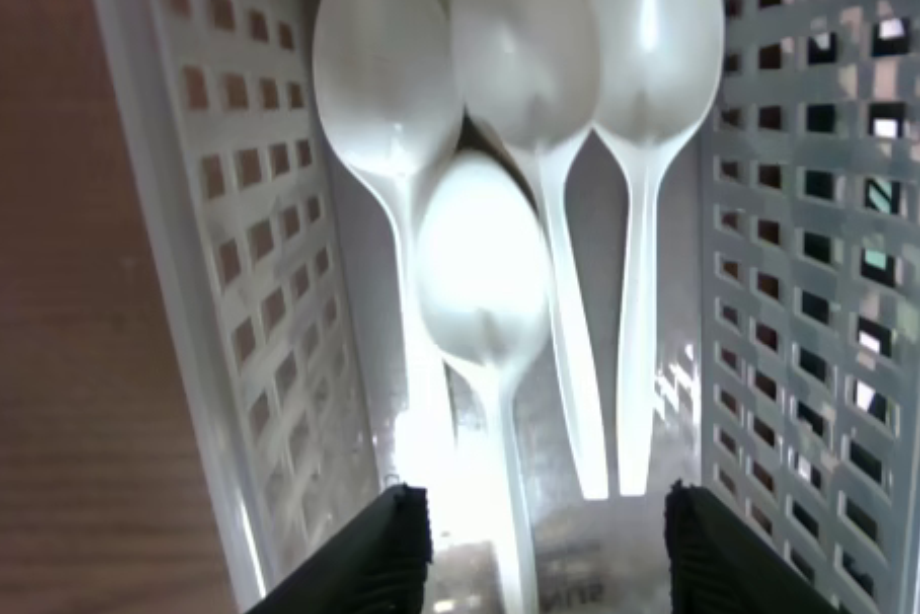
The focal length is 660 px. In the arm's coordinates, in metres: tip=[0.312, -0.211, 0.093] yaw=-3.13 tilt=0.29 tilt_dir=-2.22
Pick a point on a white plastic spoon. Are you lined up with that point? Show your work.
White plastic spoon: pixel (519, 5)
Spot straight below the gripper: (487, 364)
Offset right in the image ≈ 0.010 m
Offset up in the image ≈ 0.084 m
Image right, in the arm's axes = (cos(yaw), sin(yaw)) = (cos(-3.13), sin(-3.13)) = (-1.000, -0.012)
Image up, in the arm's axes = (-sin(yaw), cos(yaw)) = (0.012, -1.000)
Move = offset right × image right + offset up × image up = 0.010 × (-1.000, -0.012) + 0.084 × (0.012, -1.000) = (-0.009, -0.084) m
New position = tip + move = (0.312, -0.211) + (-0.009, -0.084) = (0.303, -0.295) m
Distance to move = √((-0.009)² + (-0.084)²) = 0.084 m
Lined up (within 0.02 m)? 0.084 ≥ 0.02, so no
